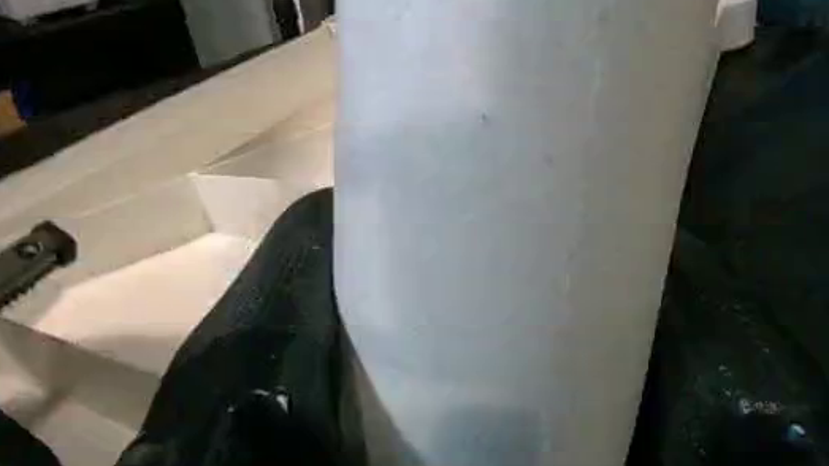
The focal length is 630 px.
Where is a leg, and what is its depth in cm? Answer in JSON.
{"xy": [522, 110], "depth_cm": 5.9}
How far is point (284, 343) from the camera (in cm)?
6.9
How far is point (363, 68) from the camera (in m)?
0.067
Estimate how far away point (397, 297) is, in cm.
6.8
